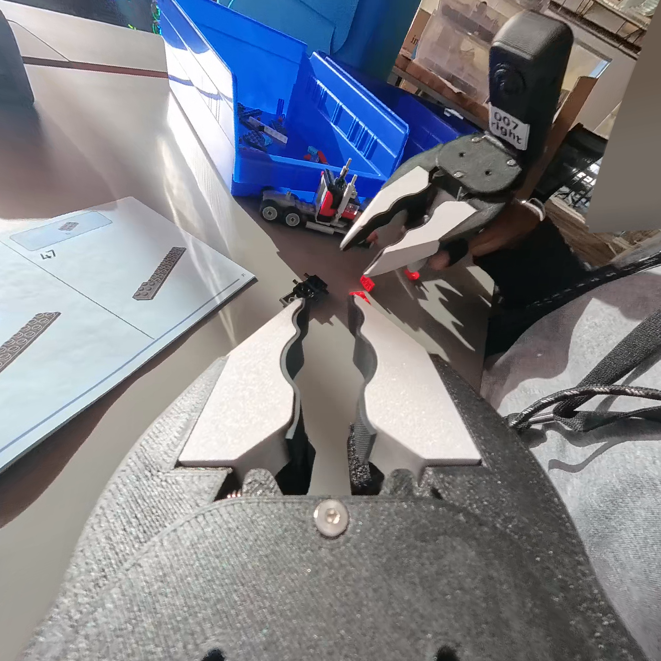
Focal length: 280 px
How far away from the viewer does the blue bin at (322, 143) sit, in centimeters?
44.0 centimeters
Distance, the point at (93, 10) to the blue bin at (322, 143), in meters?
3.199 meters
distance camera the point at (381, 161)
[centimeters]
36.2 centimeters
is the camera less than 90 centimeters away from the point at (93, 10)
No
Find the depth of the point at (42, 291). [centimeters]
16.2 centimeters
